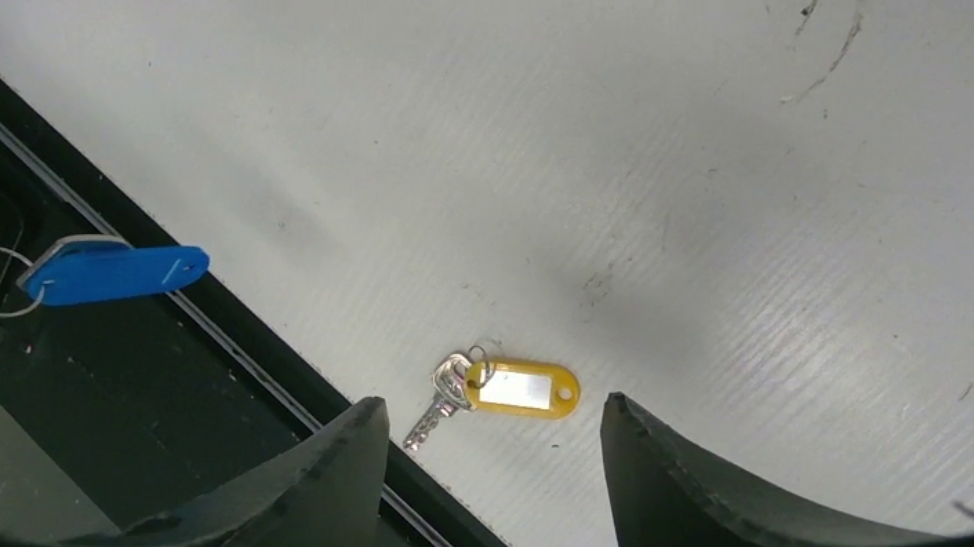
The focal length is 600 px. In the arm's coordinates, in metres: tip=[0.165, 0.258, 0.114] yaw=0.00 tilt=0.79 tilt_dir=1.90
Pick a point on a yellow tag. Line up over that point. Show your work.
Yellow tag: at (529, 389)
Spot straight below the gripper: (571, 346)
Error right in the image ≈ -0.017 m
Error up in the image ≈ -0.019 m
Image right, in the arm's axes = (cos(yaw), sin(yaw)) = (cos(0.00), sin(0.00)) = (1.000, 0.000)
Image up, in the arm's axes = (-sin(yaw), cos(yaw)) = (0.000, 1.000)
Move = error right × image right + error up × image up = -0.017 × (1.000, 0.000) + (-0.019) × (0.000, 1.000) = (-0.017, -0.019) m
New position = tip + move = (0.165, 0.258) + (-0.017, -0.019) = (0.148, 0.239) m
Distance to move = √((-0.017)² + (-0.019)²) = 0.025 m
Lined up before the move (within 0.02 m)? 0.025 ≥ 0.02, so no
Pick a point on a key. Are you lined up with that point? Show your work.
Key: at (451, 400)
Spot straight below the gripper: (571, 346)
Error right in the image ≈ -0.051 m
Error up in the image ≈ -0.026 m
Image right, in the arm's axes = (cos(yaw), sin(yaw)) = (cos(0.00), sin(0.00)) = (1.000, 0.000)
Image up, in the arm's axes = (-sin(yaw), cos(yaw)) = (0.000, 1.000)
Move = error right × image right + error up × image up = -0.051 × (1.000, 0.000) + (-0.026) × (0.000, 1.000) = (-0.051, -0.026) m
New position = tip + move = (0.165, 0.258) + (-0.051, -0.026) = (0.114, 0.232) m
Distance to move = √((-0.051)² + (-0.026)²) = 0.057 m
Lined up (within 0.02 m)? 0.057 ≥ 0.02, so no
